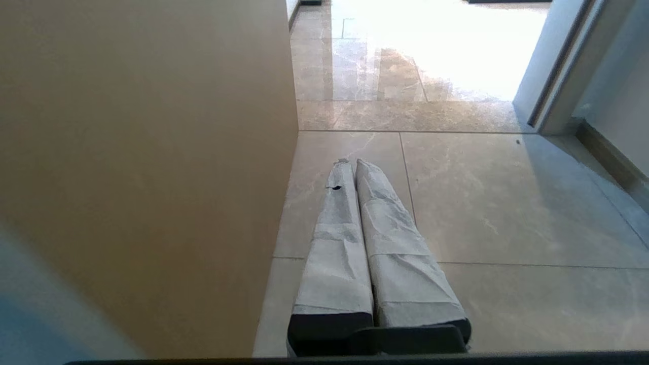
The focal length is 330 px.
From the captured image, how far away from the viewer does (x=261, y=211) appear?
763 millimetres

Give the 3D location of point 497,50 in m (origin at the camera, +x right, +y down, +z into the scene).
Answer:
(0.994, -0.790, 1.903)

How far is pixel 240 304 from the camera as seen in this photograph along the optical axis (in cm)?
60.9

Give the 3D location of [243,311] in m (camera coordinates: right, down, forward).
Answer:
(-0.155, 0.236, 0.630)

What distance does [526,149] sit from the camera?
3.987ft

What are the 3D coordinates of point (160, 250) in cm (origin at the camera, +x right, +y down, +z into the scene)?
(-17.2, 6.6, 34.5)

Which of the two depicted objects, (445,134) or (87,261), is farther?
(445,134)

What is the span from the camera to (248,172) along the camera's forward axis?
0.650 metres

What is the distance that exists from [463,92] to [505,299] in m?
1.068

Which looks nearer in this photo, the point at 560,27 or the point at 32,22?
the point at 32,22

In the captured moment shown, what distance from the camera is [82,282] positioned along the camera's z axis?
0.242 metres

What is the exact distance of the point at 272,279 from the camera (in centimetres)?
83.8

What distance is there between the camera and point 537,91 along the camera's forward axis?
4.167 ft

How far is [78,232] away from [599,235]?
1167mm

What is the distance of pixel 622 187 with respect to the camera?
3.455ft

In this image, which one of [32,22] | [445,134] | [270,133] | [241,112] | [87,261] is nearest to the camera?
[32,22]

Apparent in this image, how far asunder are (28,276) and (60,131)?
98mm

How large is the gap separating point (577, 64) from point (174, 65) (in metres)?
1.277

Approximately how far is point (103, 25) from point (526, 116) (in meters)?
1.490

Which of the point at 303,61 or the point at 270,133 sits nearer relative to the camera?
the point at 270,133

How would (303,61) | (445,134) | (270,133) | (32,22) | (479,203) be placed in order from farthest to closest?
(303,61)
(445,134)
(479,203)
(270,133)
(32,22)

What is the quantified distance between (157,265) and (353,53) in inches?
71.87

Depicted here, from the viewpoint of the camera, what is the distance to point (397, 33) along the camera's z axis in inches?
85.02
